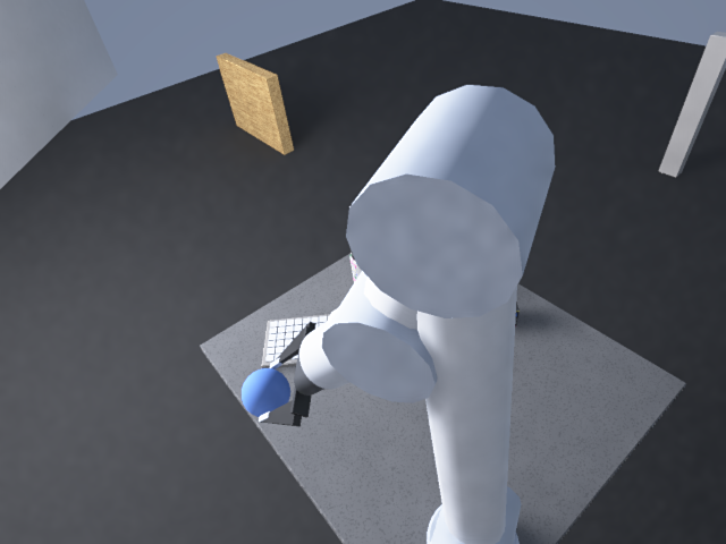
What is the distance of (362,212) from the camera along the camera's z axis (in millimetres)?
262

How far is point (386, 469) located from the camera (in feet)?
2.685

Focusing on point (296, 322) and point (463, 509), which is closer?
point (463, 509)

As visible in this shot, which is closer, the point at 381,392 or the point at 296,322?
the point at 381,392

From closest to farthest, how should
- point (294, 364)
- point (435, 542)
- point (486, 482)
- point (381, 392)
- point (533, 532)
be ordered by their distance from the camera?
point (381, 392) → point (486, 482) → point (435, 542) → point (533, 532) → point (294, 364)

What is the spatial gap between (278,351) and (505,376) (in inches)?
27.92

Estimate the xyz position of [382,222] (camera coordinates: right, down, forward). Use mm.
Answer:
(11, -28, 261)

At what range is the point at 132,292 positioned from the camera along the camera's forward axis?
2.511 m

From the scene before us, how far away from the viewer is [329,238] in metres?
2.683

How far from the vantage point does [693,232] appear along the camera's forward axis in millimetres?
2415

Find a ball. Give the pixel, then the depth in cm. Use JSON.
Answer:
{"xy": [264, 391], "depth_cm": 61.3}

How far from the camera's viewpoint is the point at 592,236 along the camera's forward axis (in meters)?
2.474

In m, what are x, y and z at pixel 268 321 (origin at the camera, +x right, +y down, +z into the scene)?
(-0.221, 0.115, 1.084)

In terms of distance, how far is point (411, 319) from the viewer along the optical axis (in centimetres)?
34.8

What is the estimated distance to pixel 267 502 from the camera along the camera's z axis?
1.636 metres

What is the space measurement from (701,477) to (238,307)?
78.54 inches

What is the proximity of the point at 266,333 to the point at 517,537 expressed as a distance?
635 millimetres

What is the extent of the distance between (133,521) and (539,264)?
2.063 metres
